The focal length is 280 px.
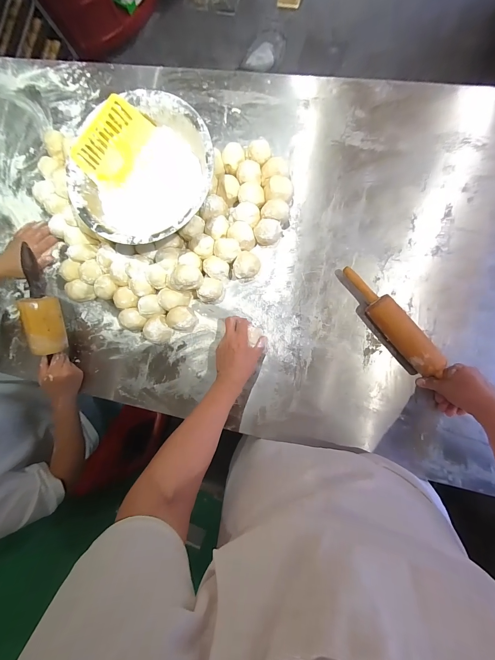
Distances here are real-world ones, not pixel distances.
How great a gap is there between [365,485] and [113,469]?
3.489 feet

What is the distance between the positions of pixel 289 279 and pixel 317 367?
197 mm

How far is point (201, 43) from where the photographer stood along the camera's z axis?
60.05 inches

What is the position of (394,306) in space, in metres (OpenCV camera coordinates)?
(0.279, -0.045, 0.527)

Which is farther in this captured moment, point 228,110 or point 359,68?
point 359,68

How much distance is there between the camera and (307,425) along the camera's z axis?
0.59 meters

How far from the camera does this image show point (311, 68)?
140.2 centimetres

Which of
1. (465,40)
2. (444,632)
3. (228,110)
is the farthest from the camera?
(465,40)

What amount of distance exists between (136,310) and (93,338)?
0.15 metres

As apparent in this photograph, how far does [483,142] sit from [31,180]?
40.90 inches

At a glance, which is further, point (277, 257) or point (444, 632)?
point (277, 257)

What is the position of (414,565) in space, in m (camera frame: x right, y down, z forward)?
(0.128, 0.181, 0.213)

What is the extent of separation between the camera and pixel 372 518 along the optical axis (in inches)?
10.69

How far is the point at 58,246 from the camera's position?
2.222 ft

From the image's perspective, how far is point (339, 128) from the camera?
23.75 inches

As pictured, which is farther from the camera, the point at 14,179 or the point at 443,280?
the point at 14,179

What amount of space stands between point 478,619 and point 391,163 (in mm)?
694

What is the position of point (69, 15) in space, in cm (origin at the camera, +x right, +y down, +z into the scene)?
(-84.7, -149.5, 132.0)

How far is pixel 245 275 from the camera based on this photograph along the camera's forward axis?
577mm

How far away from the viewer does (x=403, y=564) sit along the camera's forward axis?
21.1 centimetres

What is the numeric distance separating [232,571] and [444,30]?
2.06 m

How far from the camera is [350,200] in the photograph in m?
0.59

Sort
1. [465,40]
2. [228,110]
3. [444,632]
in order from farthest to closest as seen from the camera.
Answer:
[465,40] → [228,110] → [444,632]
